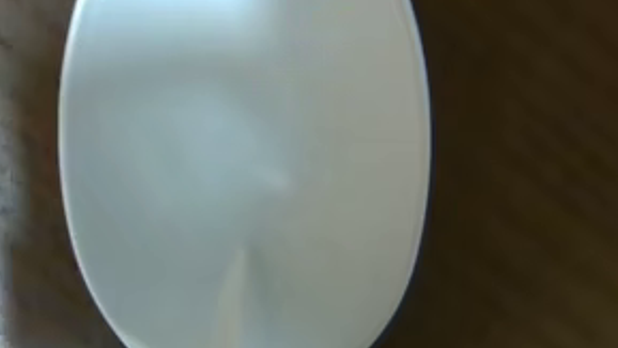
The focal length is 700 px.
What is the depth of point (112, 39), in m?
0.073
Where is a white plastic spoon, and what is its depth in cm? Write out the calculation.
Location: (249, 135)
Edges: (69, 224), (420, 224)
Apparent span = 420 - 69 = 351 px
Actual span ≈ 4.1 cm
Depth = focal length · actual span / apparent span = 700 · 4.1 / 351 = 8.2 cm
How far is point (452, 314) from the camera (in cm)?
8.9
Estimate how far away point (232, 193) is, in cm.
7.8
